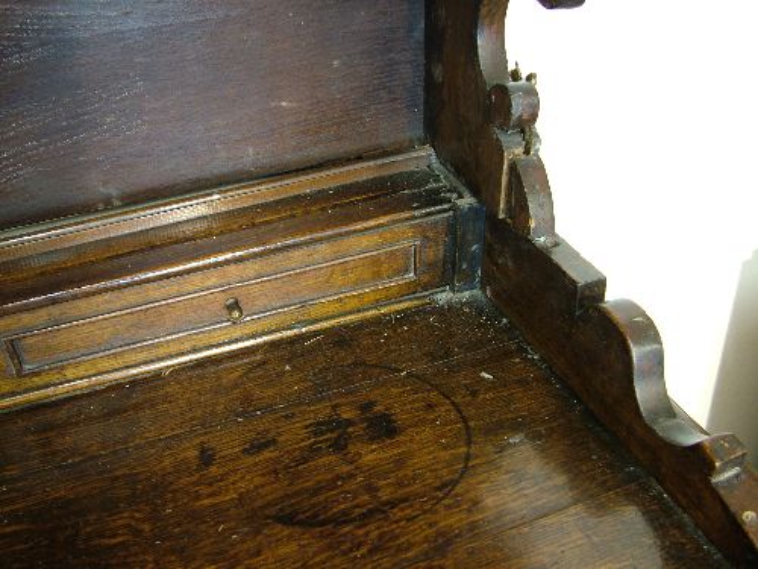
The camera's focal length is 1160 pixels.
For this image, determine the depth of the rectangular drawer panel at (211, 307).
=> 1.015 metres
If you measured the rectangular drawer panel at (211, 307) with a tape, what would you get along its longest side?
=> 0.360 metres
